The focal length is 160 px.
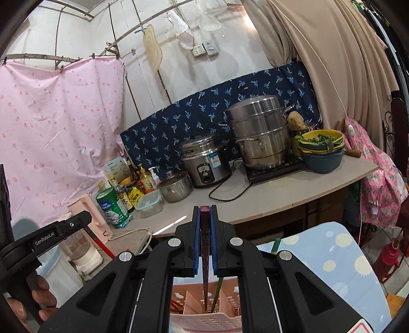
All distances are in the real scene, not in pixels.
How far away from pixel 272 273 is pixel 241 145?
69.2 centimetres

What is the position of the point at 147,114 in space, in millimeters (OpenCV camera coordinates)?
(-454, -454, 1132)

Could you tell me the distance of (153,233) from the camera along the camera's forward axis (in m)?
0.613

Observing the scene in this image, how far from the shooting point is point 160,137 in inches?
43.12

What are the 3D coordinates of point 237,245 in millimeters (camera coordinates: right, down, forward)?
(16, 36, 72)

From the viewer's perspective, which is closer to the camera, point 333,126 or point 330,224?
point 330,224

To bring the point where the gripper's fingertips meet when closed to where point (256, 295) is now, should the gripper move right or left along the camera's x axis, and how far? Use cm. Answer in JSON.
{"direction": "right", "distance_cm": 1.7}

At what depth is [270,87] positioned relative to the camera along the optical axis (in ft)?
2.836

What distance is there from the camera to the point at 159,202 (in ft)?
2.592

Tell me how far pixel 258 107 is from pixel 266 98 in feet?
0.201

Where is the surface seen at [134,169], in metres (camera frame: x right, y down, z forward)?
(-0.517, -0.022, 1.074)

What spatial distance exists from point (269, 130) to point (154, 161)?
0.886 metres

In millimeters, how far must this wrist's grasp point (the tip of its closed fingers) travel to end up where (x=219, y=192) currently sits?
641

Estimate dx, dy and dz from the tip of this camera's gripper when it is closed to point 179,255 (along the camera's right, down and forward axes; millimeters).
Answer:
(-14, 5, -59)

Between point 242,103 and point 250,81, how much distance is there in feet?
1.281

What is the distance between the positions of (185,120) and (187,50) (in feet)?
1.892

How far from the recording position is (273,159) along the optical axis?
67.0 cm

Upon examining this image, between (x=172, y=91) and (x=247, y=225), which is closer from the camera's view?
(x=247, y=225)

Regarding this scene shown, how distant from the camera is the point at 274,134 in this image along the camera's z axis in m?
0.624

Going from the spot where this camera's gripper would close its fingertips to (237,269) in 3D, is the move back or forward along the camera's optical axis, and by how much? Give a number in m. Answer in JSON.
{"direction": "back", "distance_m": 0.066}

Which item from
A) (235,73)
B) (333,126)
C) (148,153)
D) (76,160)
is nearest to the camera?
(76,160)

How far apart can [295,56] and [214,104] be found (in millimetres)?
704

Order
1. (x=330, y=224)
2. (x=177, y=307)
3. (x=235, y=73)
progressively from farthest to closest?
(x=235, y=73) > (x=330, y=224) > (x=177, y=307)

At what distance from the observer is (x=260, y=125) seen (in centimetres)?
61.3

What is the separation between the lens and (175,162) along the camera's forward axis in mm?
1185

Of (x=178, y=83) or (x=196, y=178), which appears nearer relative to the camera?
(x=196, y=178)

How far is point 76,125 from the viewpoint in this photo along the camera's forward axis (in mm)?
725
